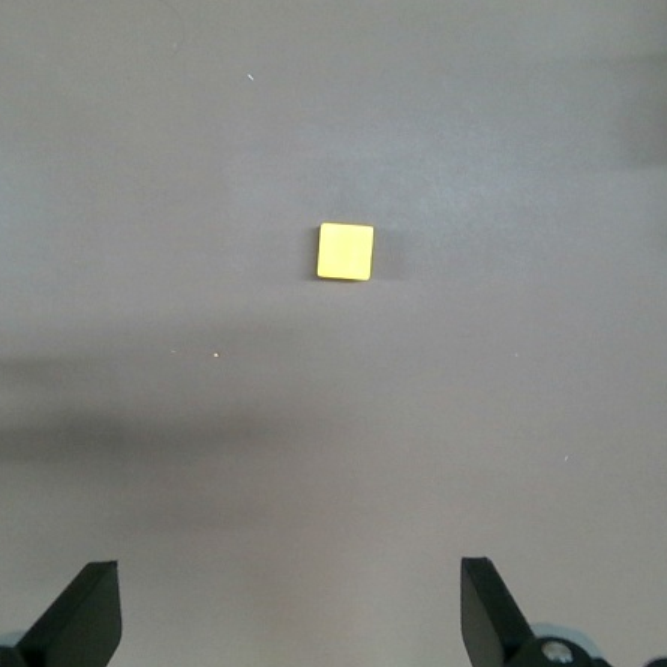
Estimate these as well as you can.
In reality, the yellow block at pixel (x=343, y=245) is 5cm wide.
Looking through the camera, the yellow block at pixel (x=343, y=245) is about 55cm away.
